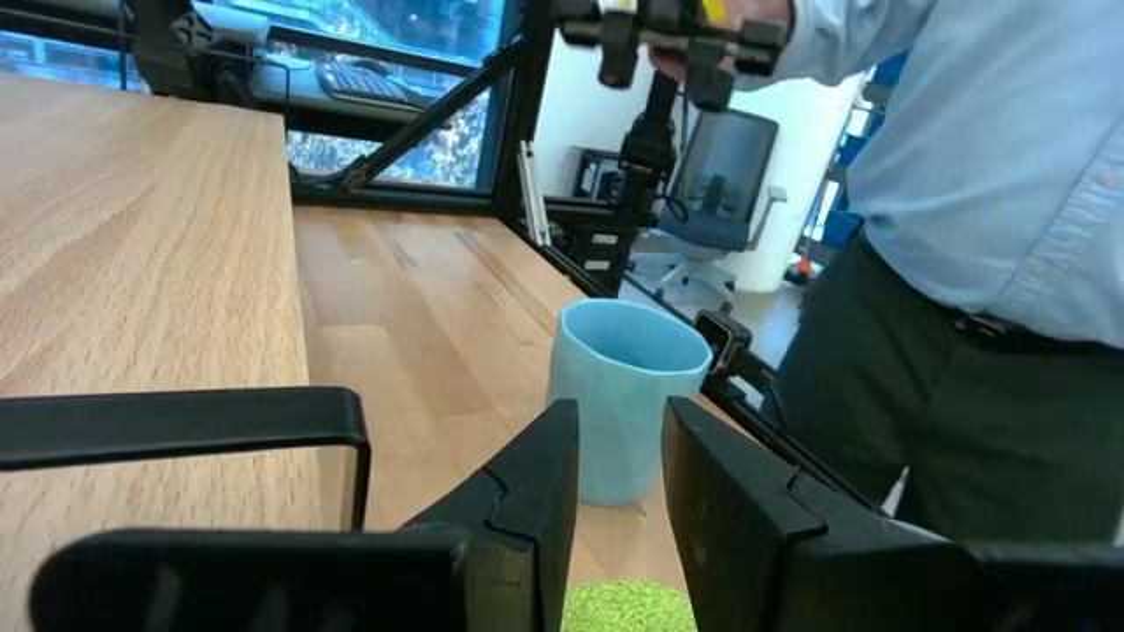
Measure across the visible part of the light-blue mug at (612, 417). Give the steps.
Real size: about 12.3 cm
Edge pixels: (588, 502), (644, 306)
Size in the image = sqrt((644 - 588)^2 + (502 - 306)^2) = 204 px
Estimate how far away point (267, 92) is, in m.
0.964
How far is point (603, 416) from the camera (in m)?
0.305
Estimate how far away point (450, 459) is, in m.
0.333
